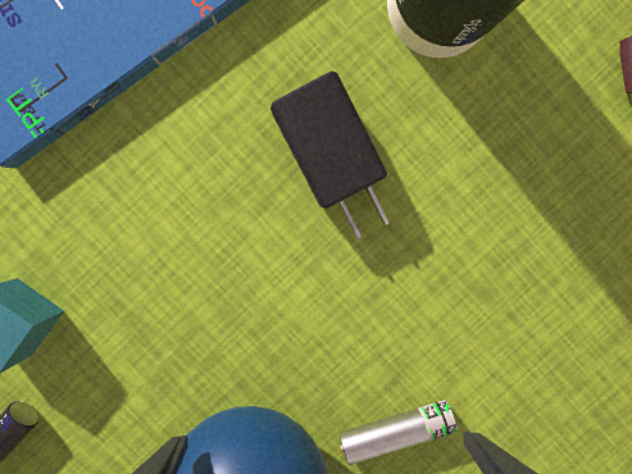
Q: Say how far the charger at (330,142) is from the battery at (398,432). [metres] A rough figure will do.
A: 0.13 metres.
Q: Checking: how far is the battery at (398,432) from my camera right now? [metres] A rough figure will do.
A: 0.20 metres.
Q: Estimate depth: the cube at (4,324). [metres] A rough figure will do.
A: 0.18 metres.
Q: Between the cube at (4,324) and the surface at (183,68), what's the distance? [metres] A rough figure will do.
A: 0.13 metres.
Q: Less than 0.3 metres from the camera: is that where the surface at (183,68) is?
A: Yes.
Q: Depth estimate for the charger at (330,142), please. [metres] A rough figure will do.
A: 0.18 metres.
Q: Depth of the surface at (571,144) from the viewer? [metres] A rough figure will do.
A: 0.21 metres.
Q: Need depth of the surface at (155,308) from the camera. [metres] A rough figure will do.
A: 0.21 metres.
